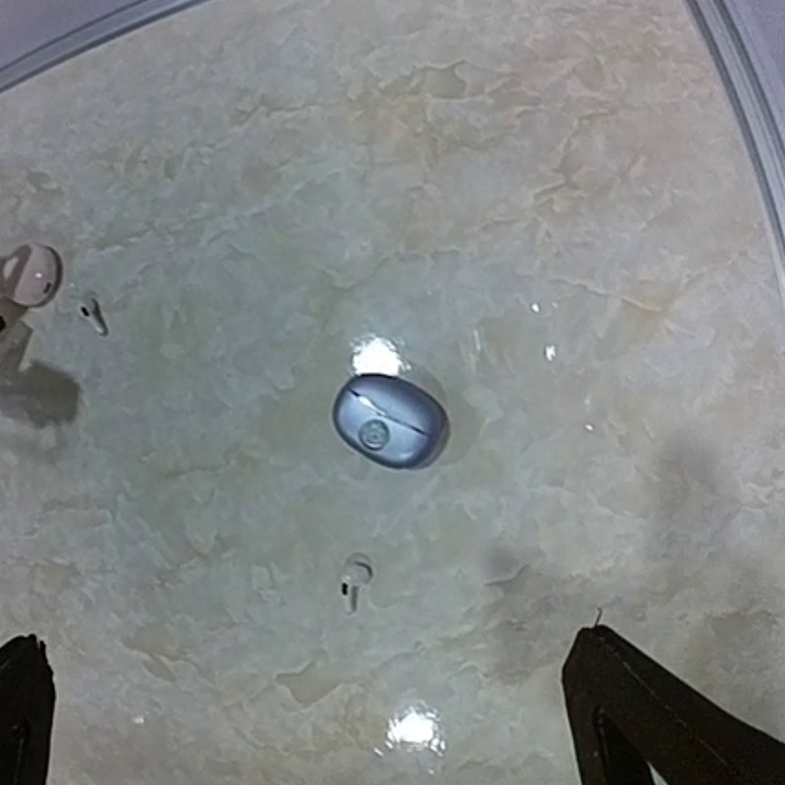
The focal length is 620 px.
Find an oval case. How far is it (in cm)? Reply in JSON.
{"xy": [387, 418], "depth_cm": 34.1}
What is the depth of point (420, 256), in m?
0.371
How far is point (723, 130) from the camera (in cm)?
31.3
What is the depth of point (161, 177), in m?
0.435
